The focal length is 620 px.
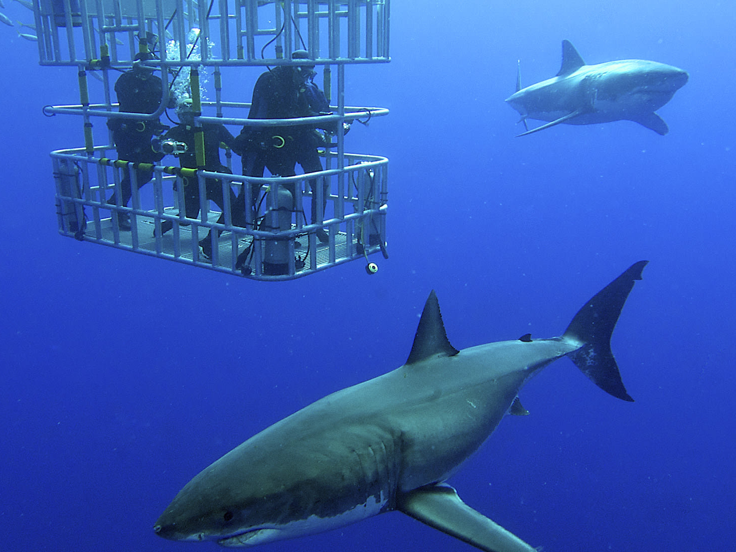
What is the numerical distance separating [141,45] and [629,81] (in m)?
7.32

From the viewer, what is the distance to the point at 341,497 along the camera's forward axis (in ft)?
9.93

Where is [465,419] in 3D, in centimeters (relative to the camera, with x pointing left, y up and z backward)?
(-56, -83, -371)

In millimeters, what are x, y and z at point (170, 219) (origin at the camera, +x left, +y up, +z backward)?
(1958, 561, -5997)

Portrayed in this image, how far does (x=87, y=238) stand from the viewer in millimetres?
7032

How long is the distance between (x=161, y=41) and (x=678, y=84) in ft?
25.6

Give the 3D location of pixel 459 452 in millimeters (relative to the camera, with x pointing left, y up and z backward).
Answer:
(-515, -1007, -3648)

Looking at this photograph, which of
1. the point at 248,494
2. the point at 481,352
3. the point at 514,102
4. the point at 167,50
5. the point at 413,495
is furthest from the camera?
the point at 514,102

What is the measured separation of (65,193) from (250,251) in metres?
2.78

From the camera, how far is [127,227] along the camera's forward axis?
7565mm

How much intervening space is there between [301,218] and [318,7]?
6.34ft

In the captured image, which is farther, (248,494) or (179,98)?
(179,98)

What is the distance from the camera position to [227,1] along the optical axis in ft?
18.1

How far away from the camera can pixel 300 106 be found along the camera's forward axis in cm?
608

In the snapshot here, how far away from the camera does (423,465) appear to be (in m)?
3.45

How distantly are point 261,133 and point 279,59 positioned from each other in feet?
3.17

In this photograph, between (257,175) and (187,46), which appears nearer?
(257,175)

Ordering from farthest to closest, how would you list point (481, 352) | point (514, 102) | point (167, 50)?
point (514, 102) → point (167, 50) → point (481, 352)

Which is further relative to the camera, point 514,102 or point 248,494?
point 514,102

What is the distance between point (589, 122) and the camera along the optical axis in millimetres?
11491

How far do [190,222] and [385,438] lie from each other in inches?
132

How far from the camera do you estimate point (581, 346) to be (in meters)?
4.89

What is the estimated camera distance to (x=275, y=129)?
6.13 m
